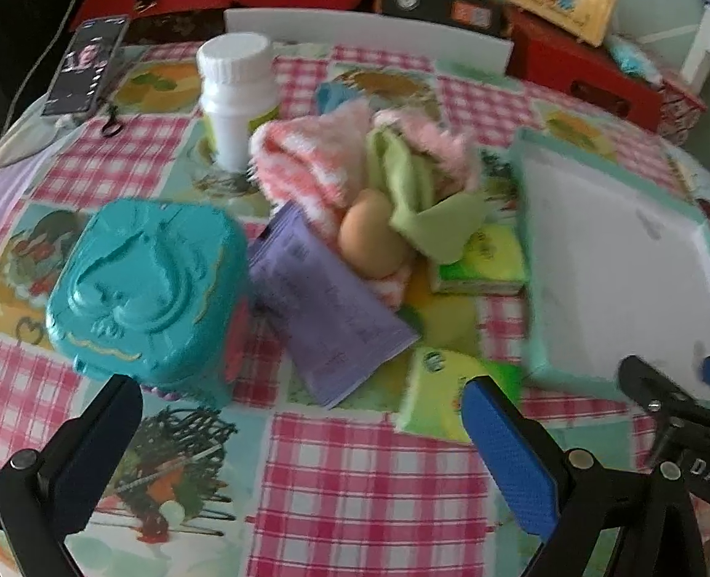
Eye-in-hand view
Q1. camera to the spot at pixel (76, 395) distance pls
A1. 17.5 cm

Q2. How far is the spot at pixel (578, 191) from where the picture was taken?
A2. 31.0 cm

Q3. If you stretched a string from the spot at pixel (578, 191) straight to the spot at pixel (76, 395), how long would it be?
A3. 43.4 cm

